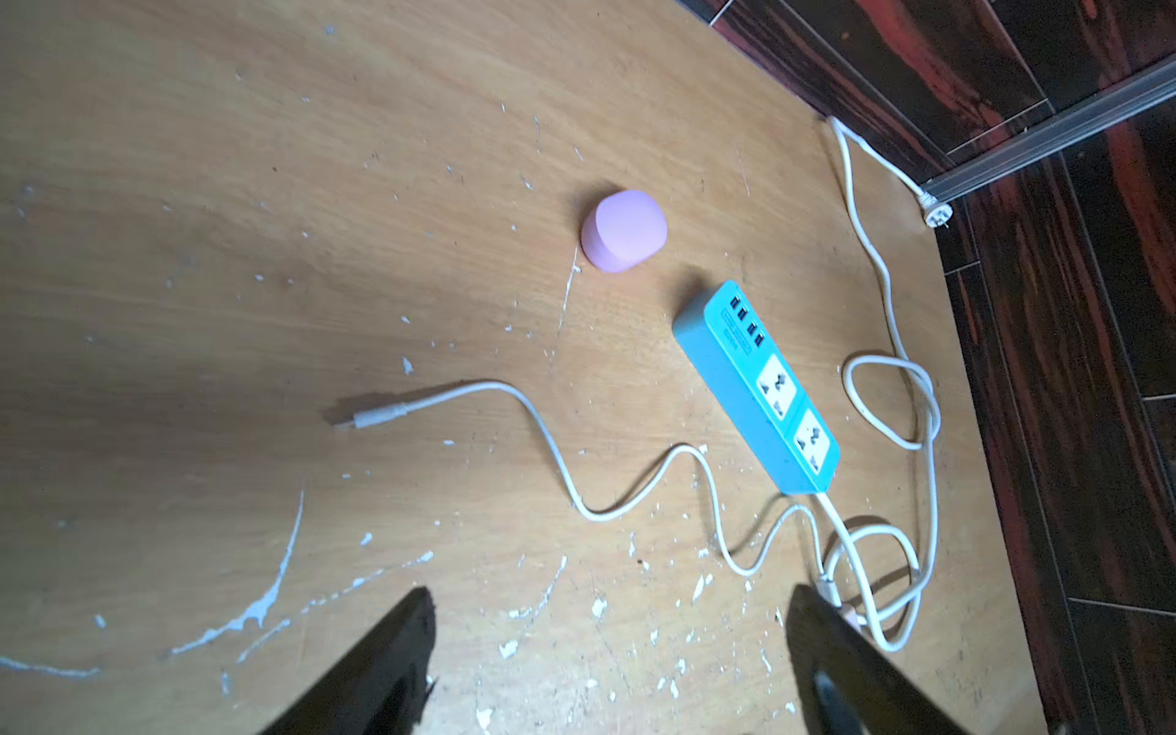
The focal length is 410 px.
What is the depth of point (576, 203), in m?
0.269
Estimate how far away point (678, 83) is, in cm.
36.3
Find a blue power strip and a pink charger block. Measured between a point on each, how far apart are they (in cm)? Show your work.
Blue power strip: at (720, 332), depth ≈ 27.3 cm
Pink charger block: at (622, 236), depth ≈ 25.1 cm
Difference in the image plane ≈ 8.5 cm
Depth difference = 27.3 - 25.1 = 2.2 cm
Distance = sqrt(difference in the image plane^2 + depth difference^2) = sqrt(8.5^2 + 2.2^2) = 8.8 cm
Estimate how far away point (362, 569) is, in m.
0.167
